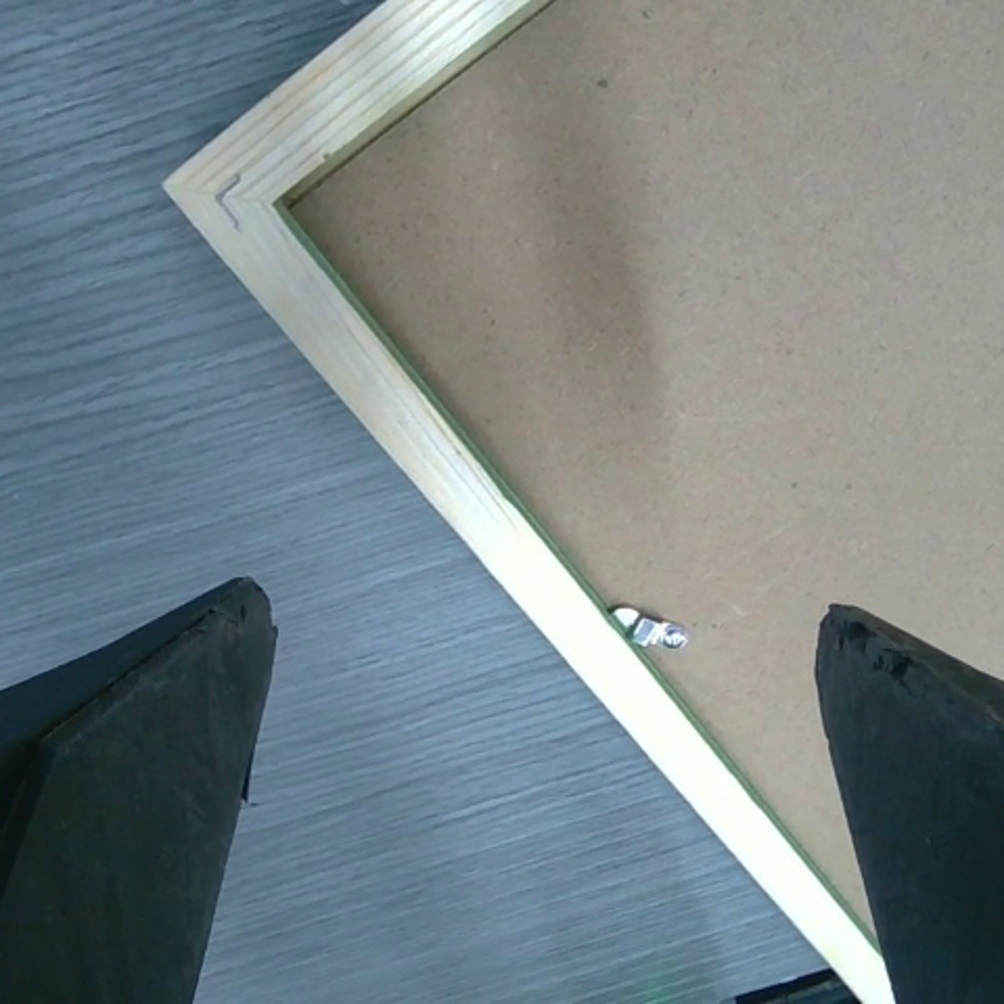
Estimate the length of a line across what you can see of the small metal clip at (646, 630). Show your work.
Physical span ≈ 2.2 cm
Edge pixels: (613, 618), (684, 645)
Span in pixels = sqrt((684 - 613)^2 + (645 - 618)^2) = 76 px
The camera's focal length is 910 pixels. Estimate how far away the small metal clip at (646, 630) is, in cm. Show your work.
Distance = focal length * physical span / span in pixels = 910 * 2.2 / 76 = 26.3 cm
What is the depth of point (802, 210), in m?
0.208
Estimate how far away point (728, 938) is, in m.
0.310
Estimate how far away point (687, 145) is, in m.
0.199
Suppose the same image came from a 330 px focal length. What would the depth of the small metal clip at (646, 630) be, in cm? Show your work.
Distance = focal length * physical span / span in pixels = 330 * 2.2 / 76 = 9.6 cm
